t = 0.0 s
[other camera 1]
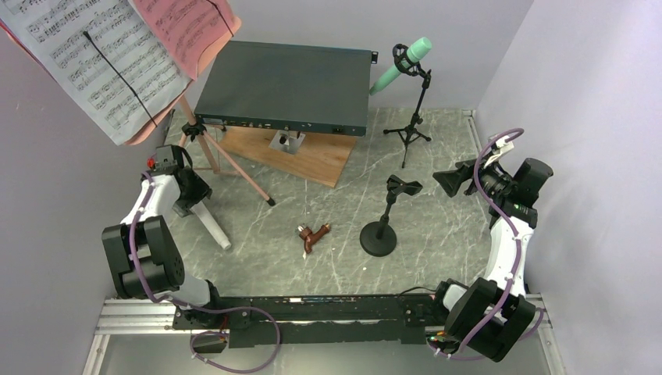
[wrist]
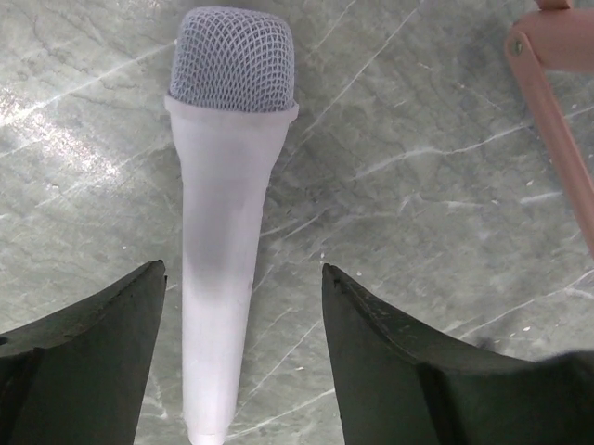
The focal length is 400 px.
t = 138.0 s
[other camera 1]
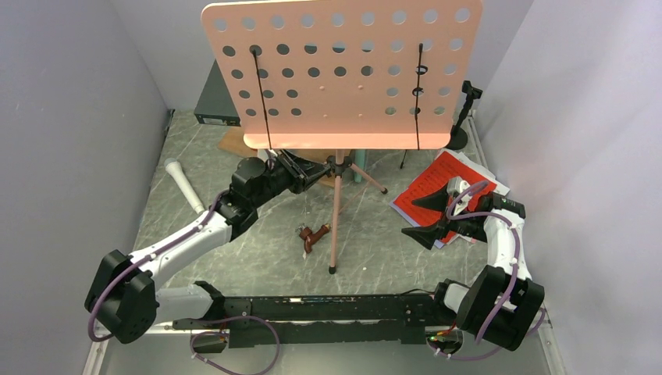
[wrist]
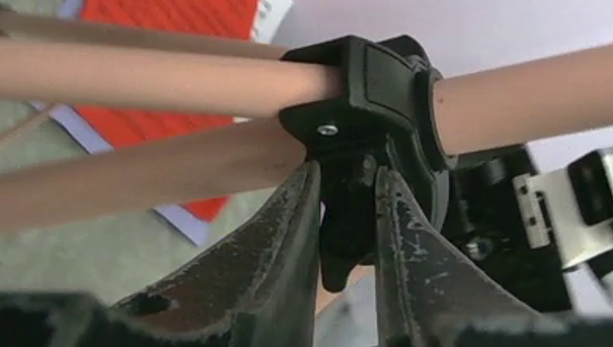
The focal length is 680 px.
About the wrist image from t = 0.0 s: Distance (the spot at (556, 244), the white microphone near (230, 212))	20.5 centimeters.
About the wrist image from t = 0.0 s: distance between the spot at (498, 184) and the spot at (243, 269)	14.6 centimeters.
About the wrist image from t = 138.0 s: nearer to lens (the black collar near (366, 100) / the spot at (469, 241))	The black collar near (366, 100).
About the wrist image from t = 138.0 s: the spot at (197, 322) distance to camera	7.3 centimeters.
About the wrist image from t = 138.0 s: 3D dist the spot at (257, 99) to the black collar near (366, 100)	2.3 centimeters.
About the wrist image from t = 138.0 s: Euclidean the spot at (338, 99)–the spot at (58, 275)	34.6 centimeters.
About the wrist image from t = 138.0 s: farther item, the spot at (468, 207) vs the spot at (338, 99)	The spot at (468, 207).
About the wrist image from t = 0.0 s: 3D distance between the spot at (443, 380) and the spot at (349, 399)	6.0 centimeters.
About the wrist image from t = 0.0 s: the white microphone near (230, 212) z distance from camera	16.9 centimeters.
